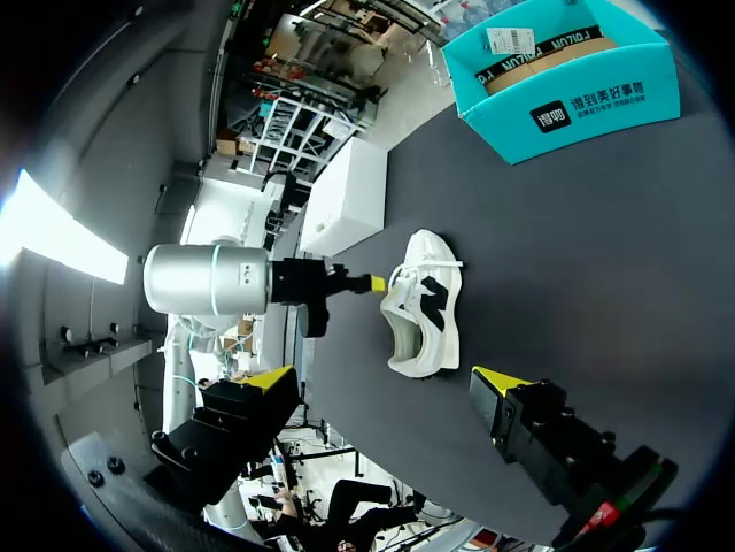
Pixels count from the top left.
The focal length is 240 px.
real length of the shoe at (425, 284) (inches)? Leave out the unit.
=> 10.8
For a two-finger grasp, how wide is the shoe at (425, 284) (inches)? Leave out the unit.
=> 5.2
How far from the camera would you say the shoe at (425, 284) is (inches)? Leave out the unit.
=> 16.6
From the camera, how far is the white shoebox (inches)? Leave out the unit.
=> 24.4
